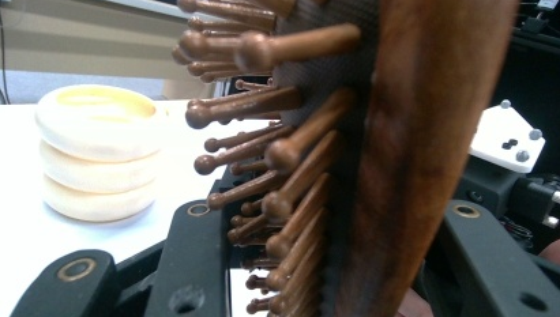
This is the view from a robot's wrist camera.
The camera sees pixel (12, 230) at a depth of 9.4 inches.
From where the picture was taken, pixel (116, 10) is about 53.9 inches away.
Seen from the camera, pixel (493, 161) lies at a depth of 6.0 inches.
